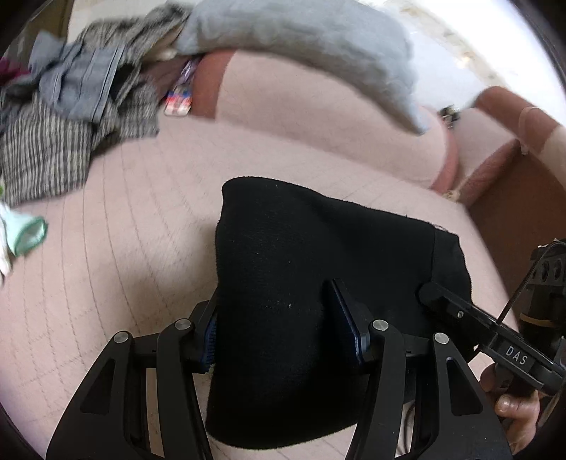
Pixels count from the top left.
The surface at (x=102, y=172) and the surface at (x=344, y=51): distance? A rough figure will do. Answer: approximately 50 cm
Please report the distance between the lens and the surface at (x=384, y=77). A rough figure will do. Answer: approximately 34 cm
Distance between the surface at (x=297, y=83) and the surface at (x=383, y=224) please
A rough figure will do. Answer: approximately 42 cm
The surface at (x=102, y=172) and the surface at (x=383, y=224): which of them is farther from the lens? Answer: the surface at (x=102, y=172)
